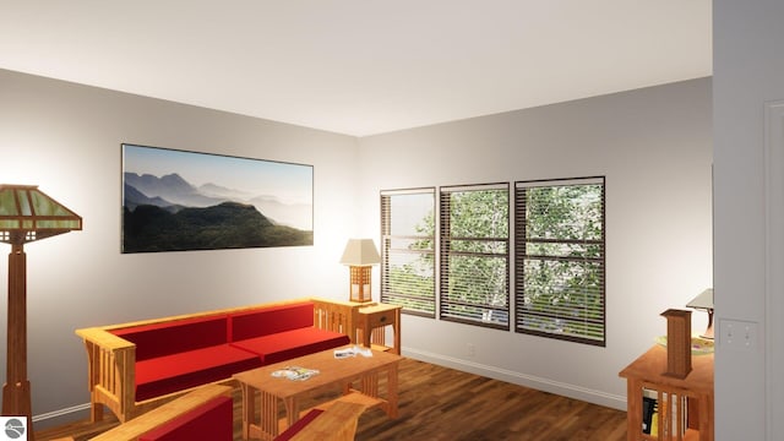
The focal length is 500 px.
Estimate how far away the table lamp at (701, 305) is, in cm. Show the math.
Opposite edges: (708, 288), (709, 338)
Physical span ≈ 32.3 cm
Span in the image = √((709 - 708)² + (338 - 288)²) = 50 px
Depth = focal length · physical span / span in the image = 500 · 32.3 / 50 = 323.0 cm
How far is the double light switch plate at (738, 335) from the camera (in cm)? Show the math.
Opposite edges: (719, 333), (757, 333)
Physical span ≈ 15.4 cm
Span in the image = 757 - 719 = 38 px
Depth = focal length · physical span / span in the image = 500 · 15.4 / 38 = 202.6 cm
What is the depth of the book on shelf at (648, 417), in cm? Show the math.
Opposite edges: (649, 397), (649, 434)
Physical span ≈ 22.3 cm
Span in the image = 434 - 397 = 37 px
Depth = focal length · physical span / span in the image = 500 · 22.3 / 37 = 301.4 cm
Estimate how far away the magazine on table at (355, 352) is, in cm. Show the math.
Opposite edges: (333, 353), (372, 351)
Physical span ≈ 31.8 cm
Span in the image = √((372 - 333)² + (353 - 351)²) = 39 px
Depth = focal length · physical span / span in the image = 500 · 31.8 / 39 = 407.7 cm
